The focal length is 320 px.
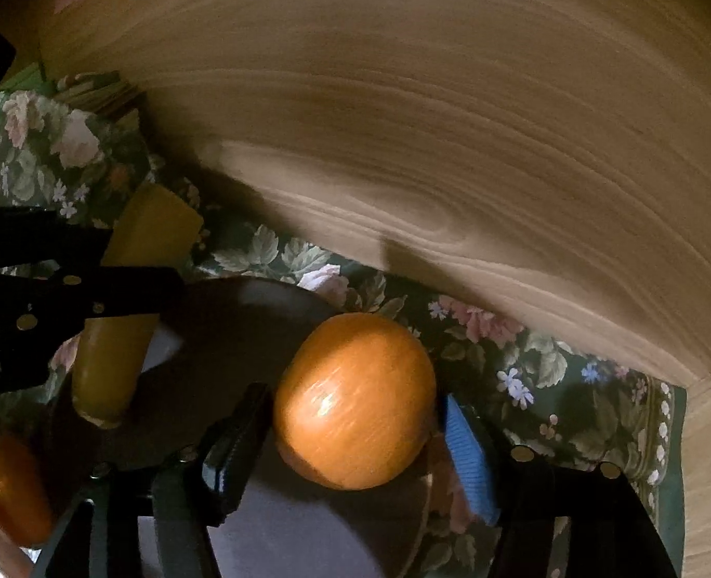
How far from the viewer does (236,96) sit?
17.3cm

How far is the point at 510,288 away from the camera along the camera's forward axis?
191mm

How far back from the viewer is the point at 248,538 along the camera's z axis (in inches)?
4.02

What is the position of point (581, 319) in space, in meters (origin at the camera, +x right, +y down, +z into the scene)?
(0.154, 0.018, 0.179)

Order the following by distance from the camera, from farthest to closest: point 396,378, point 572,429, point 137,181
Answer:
point 137,181, point 572,429, point 396,378

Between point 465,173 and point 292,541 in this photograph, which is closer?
point 292,541

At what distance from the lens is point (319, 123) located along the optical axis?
0.170 metres

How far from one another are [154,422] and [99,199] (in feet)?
0.523

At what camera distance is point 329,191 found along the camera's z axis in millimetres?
202

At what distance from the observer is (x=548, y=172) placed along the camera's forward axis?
13.4 centimetres

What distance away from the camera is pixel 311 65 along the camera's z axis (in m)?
0.144

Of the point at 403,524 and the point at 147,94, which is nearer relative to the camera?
the point at 403,524

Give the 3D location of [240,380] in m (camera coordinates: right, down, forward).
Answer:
(-0.056, 0.044, 0.146)

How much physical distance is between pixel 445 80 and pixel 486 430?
0.148 meters

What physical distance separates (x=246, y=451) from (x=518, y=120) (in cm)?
17.4

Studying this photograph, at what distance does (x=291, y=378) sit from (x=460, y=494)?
10.7cm

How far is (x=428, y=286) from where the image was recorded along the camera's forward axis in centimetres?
21.1

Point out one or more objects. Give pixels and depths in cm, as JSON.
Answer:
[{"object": "plate", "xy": [310, 555], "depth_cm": 9.8}]
